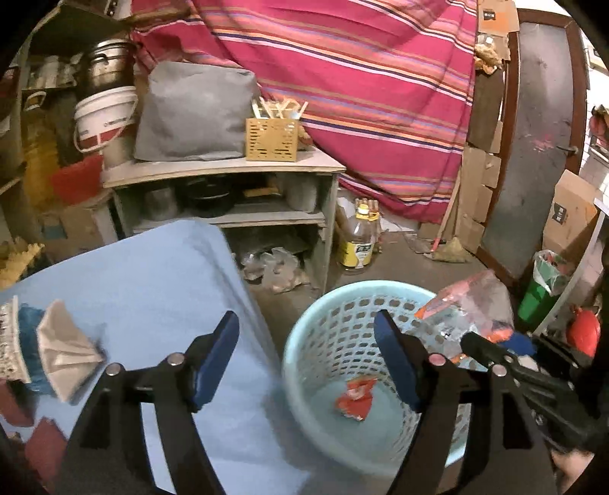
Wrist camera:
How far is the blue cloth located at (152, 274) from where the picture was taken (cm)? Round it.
31 centimeters
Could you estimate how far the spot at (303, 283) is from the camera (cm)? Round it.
102 centimeters
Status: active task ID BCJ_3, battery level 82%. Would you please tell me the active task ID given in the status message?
BCJ_3
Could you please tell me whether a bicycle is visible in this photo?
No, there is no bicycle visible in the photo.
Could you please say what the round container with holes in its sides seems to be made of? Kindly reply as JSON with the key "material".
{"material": "plastic"}
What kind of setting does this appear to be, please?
A cluttered indoor storage room
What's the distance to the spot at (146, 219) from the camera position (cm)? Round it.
72 centimeters
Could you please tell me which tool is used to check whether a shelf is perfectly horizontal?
A spirit level
